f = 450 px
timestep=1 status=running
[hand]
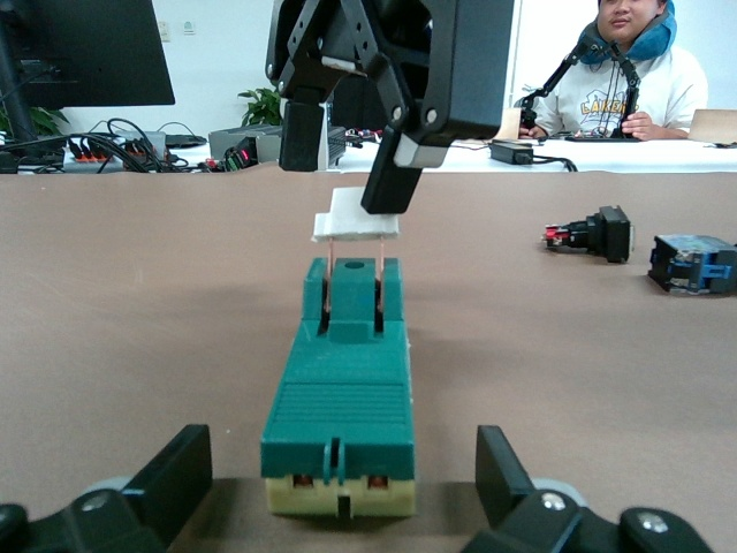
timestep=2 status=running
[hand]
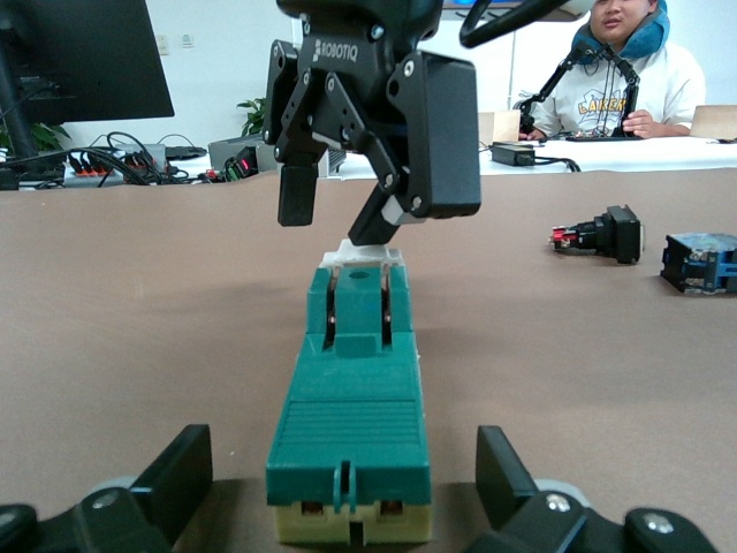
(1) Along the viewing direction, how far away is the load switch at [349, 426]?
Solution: Approx. 127mm.
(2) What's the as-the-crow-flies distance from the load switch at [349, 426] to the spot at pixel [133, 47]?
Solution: Approx. 995mm.
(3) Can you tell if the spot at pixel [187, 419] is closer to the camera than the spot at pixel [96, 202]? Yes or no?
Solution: Yes.
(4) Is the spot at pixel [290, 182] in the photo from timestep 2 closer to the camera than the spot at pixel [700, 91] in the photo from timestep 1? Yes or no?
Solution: Yes.
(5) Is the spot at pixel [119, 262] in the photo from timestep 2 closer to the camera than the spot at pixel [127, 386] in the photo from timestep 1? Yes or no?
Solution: No.
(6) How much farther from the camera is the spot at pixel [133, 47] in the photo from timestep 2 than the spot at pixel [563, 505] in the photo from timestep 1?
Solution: 758mm.
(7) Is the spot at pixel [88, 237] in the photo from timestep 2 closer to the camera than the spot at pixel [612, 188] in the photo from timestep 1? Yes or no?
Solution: Yes.
